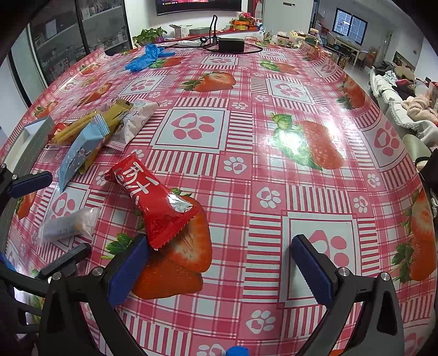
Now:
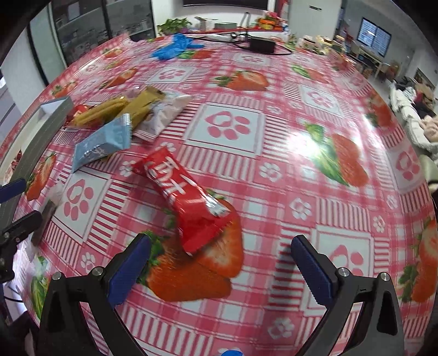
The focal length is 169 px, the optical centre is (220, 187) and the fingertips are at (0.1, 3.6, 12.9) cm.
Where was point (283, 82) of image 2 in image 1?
[250, 78]
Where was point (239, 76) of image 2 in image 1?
[206, 78]
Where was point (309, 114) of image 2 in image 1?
[277, 105]
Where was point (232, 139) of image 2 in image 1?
[197, 138]
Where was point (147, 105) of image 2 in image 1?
[116, 117]
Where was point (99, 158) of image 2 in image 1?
[77, 171]
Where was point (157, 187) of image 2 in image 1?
[126, 191]
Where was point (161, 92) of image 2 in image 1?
[130, 103]
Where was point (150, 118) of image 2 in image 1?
[121, 128]
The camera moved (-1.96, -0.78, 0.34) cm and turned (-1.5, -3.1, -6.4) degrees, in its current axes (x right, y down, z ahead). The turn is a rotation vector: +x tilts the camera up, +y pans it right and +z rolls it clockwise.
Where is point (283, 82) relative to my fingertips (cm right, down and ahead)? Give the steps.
Same point in image 1: (250, 78)
Lens distortion: too large to triangulate
Depth ≈ 21.9 cm
Right of the camera ≈ 10.0 cm
Down from the camera ≈ -16.9 cm
Offset = (right, down, depth) − fingertips = (10.0, -16.9, 21.9) − (0.1, 3.6, 12.9) = (9.9, -20.5, 9.0) cm
Would closing now pinch that exact spot? no
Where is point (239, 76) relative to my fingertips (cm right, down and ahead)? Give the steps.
Same point in image 1: (206, 78)
Lens distortion: too large to triangulate
Depth ≈ 22.1 cm
Right of the camera ≈ 2.9 cm
Down from the camera ≈ -17.2 cm
Offset = (right, down, depth) − fingertips = (2.9, -17.2, 22.1) − (0.1, 3.6, 12.9) = (2.8, -20.8, 9.2) cm
Would closing now pinch that exact spot? no
